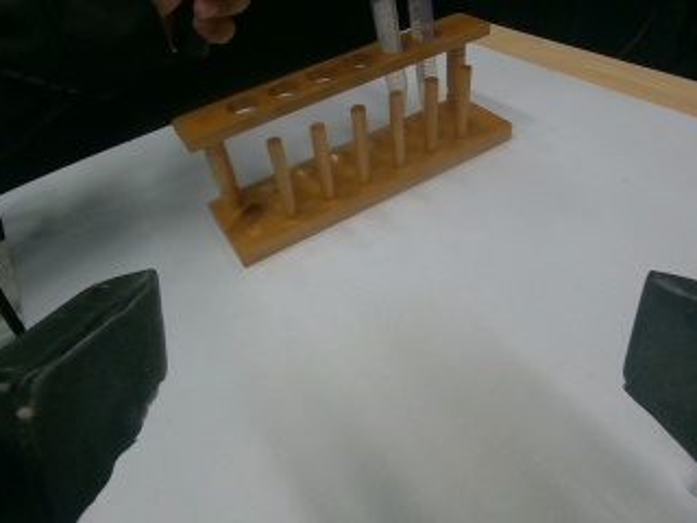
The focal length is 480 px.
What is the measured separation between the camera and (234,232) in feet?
1.069

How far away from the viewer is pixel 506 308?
0.271 m

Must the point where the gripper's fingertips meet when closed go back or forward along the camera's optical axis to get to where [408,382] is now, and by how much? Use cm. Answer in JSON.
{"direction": "forward", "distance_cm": 13.3}

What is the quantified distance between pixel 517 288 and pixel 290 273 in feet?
0.464

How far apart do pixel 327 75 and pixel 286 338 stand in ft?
0.604

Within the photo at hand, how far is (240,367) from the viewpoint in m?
0.264

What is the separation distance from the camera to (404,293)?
11.36 inches

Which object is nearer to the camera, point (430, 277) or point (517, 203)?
point (430, 277)

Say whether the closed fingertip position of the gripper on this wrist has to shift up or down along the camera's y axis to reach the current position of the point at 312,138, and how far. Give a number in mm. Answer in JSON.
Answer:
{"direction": "up", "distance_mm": 85}

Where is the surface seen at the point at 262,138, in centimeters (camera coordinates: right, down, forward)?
(-8.0, -11.5, 44.3)

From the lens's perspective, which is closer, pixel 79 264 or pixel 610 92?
pixel 79 264

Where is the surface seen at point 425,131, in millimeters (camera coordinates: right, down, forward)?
(57, -96, 352)

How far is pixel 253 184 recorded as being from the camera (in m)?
0.362

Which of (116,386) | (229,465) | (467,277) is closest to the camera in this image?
(116,386)

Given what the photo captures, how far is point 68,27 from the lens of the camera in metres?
0.263

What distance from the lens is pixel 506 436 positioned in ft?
0.720

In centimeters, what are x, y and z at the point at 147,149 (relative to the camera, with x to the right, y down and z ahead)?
(-19.5, -10.9, 45.6)

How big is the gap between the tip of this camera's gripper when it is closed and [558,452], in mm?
153

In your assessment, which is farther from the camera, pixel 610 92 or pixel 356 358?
pixel 610 92

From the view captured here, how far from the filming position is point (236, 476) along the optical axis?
221mm

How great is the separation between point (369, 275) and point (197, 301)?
0.367 ft

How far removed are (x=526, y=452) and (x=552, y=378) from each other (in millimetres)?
43

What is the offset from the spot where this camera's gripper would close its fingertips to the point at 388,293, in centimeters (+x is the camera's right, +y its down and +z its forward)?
(1.6, 1.3, 17.7)

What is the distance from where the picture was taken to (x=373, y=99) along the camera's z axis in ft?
1.525

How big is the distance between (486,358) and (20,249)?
352 millimetres

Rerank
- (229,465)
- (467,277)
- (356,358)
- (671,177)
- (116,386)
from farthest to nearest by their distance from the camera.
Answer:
(671,177) > (467,277) > (356,358) > (229,465) > (116,386)

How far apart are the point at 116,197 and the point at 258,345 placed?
220 millimetres
